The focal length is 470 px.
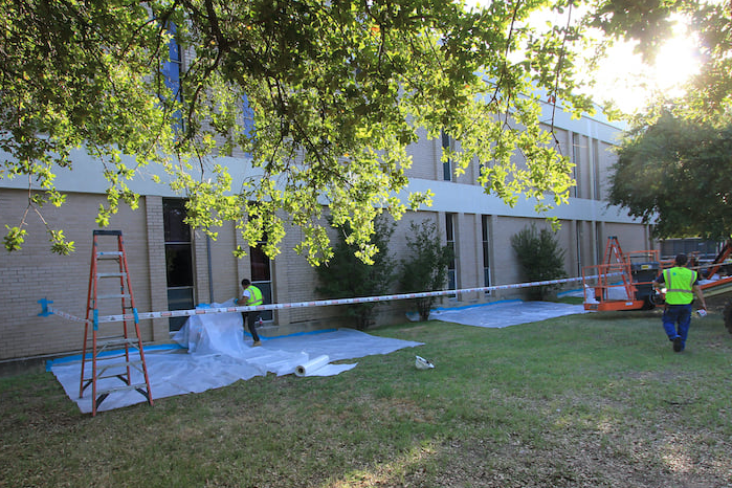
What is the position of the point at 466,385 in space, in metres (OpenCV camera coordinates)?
(1.46, 2.05, 6.61)

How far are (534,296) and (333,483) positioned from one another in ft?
58.1

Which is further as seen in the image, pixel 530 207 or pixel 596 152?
pixel 596 152

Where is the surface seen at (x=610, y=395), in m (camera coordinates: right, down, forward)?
(3.16, 1.96, 5.86)

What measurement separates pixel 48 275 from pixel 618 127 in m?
28.0

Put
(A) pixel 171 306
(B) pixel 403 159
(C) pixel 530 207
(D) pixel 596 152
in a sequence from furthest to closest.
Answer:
1. (D) pixel 596 152
2. (C) pixel 530 207
3. (A) pixel 171 306
4. (B) pixel 403 159

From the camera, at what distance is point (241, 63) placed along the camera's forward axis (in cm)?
543

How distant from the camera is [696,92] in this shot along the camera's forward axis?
5.93 metres

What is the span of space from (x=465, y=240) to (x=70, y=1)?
14.5 m

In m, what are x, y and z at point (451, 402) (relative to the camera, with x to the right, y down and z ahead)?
(1.10, 2.02, 5.83)

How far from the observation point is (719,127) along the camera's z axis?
42.5 ft

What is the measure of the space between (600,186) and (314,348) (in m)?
20.4

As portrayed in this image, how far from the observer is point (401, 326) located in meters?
14.1

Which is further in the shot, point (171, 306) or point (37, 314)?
point (171, 306)

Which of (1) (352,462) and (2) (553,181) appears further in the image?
(2) (553,181)

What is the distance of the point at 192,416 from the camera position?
5948 mm

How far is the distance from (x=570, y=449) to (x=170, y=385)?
235 inches

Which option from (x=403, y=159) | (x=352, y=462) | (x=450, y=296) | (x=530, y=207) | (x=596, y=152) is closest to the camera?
(x=352, y=462)

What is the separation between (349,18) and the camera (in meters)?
4.38

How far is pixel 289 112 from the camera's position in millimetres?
5751

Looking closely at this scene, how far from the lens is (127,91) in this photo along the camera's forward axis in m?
6.46

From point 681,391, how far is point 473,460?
11.8 ft

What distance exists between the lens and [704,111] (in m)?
5.98
